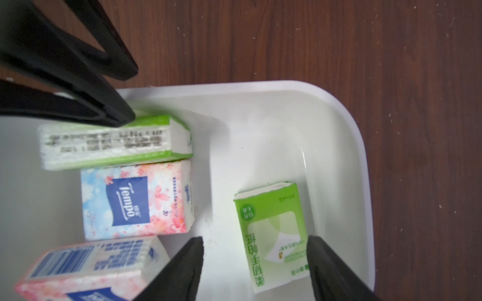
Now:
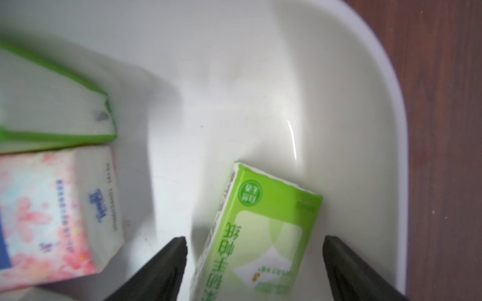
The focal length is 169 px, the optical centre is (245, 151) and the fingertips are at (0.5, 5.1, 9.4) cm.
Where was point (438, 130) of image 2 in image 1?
[434, 135]
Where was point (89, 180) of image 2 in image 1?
[184, 178]
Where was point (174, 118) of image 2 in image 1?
[225, 143]
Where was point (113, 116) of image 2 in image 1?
[192, 143]
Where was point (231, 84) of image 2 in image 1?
[260, 123]
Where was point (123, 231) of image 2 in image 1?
[194, 213]
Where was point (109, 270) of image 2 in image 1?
[188, 234]
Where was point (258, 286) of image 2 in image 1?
[286, 259]
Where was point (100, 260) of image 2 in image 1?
[187, 225]
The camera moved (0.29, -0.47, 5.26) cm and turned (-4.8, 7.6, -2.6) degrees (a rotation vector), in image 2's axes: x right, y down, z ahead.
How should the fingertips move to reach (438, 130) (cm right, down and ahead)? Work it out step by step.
In image 1: (434, 135)
Lens distortion: small
Without the rotation = (434, 135) rotated by (4.8, -7.6, 2.6) degrees = (392, 131)
Parallax in x = 392 - 438 = -46 px
Pixels from centre = 392 - 245 = 147 px
Depth = (focal length × move right - pixels from centre × move ahead) / parallax = (169 × 0.29 - 147 × 5.26) / (-46) = (49.01 - 773.22) / (-46) = -724.21 / (-46) = 15.7 cm
Right of the camera = (x - centre x) × depth / focal length = (438 - 245) × 15.7 / 169 = 17.9 cm
Down from the camera = (y - centre y) × depth / focal length = (130 - 151) × 15.7 / 169 = -2.0 cm
From the fingertips = (right, down, depth) - fingertips = (17.9, -2.0, 15.7) - (0.5, 5.1, 9.4) = (17.4, -7.1, 6.3) cm
Between the fingers? no
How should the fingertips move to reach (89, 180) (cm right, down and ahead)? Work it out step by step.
In image 1: (184, 178)
Lens distortion: small
Without the rotation = (184, 178) rotated by (4.8, -7.6, 2.6) degrees = (157, 161)
Parallax in x = 157 - 89 = 68 px
Pixels from centre = 157 - 245 = -88 px
Depth = (focal length × move right - pixels from centre × move ahead) / parallax = (169 × 0.29 - (-88) × 5.26) / 68 = (49.01 - (-462.88)) / 68 = 511.89 / 68 = 7.5 cm
Right of the camera = (x - centre x) × depth / focal length = (89 - 245) × 7.5 / 169 = -6.9 cm
Down from the camera = (y - centre y) × depth / focal length = (180 - 151) × 7.5 / 169 = 1.3 cm
From the fingertips = (right, down, depth) - fingertips = (-6.9, 1.3, 7.5) - (0.5, 5.1, 9.4) = (-7.4, -3.8, -1.9) cm
Between the fingers? no
